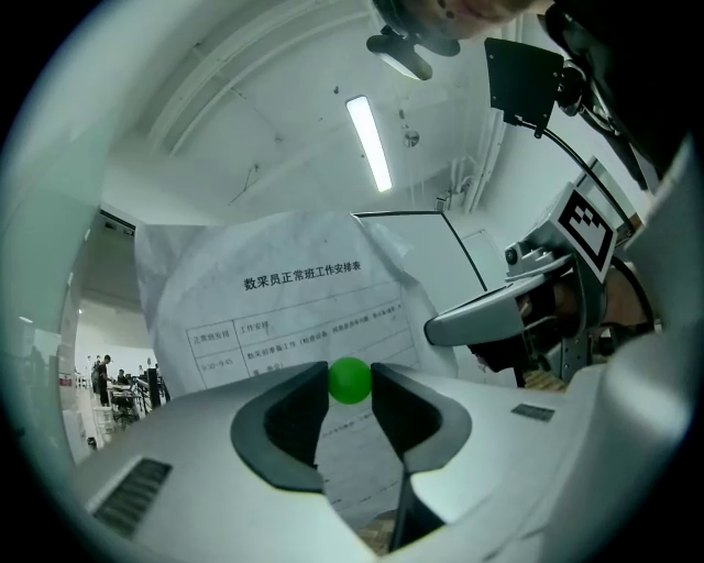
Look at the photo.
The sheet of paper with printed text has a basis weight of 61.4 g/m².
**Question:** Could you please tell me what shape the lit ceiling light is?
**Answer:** A long, narrow rectangle

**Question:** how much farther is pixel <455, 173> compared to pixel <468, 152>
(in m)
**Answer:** Approximately 0.47 meters.

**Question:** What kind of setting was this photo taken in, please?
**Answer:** A white-walled indoor workspace

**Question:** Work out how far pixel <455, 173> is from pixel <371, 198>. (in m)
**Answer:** Approximately 1.74 meters.

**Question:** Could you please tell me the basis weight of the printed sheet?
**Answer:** 61.4 g/m²

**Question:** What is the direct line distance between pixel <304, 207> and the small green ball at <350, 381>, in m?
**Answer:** Approximately 3.30 meters.

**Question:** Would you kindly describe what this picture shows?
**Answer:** A fisheye view shows dark gripper fingers with a green ball between their tips, in front of a printed sheet of paper with Chinese text, with another device bearing a black-and-white marker on the right and people in the background.

